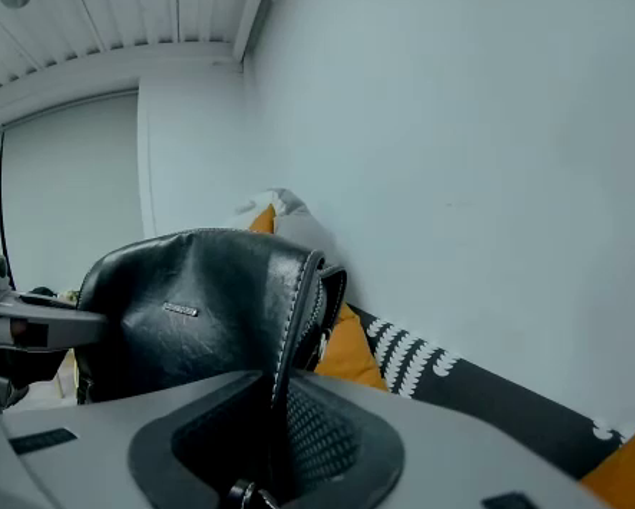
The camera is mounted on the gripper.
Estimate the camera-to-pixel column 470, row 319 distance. Around 46.5 centimeters
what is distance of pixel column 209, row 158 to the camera Around 160.7 centimeters
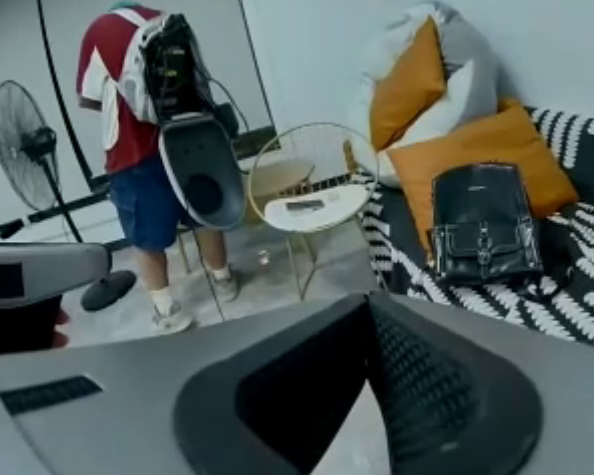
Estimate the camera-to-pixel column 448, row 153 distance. Around 79.2 centimeters
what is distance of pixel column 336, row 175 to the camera Around 230.7 centimeters
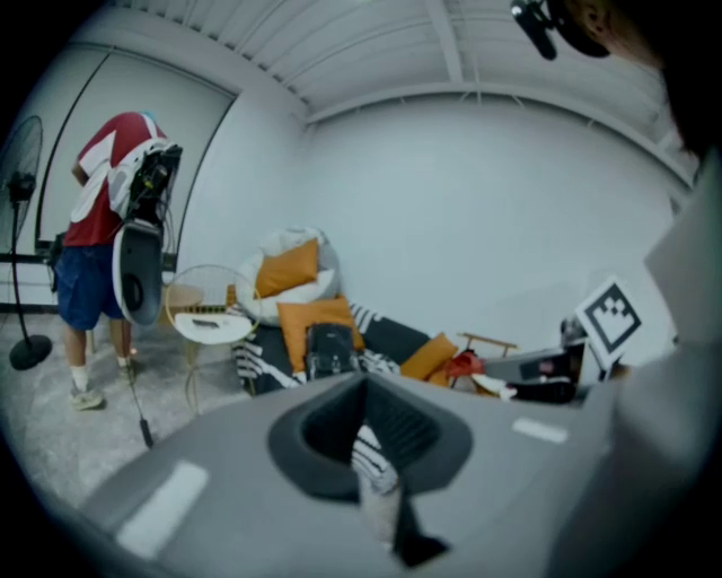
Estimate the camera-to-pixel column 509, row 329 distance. Around 81.8 centimeters
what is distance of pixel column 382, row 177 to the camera Around 126.1 centimeters
